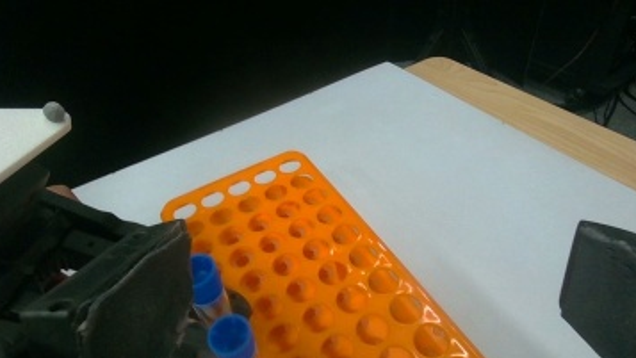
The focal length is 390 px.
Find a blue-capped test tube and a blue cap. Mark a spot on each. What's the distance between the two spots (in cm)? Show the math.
Blue-capped test tube: at (209, 292), depth ≈ 16.2 cm
Blue cap: at (230, 332), depth ≈ 14.6 cm
Offset across the image ≈ 1.8 cm
Depth offset = 16.2 - 14.6 = 1.6 cm
Distance = √(offset across the image² + depth offset²) = √(1.8² + 1.6²) = 2.4 cm
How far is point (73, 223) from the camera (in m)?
0.183
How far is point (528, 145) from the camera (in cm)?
38.4
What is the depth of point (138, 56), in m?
0.916
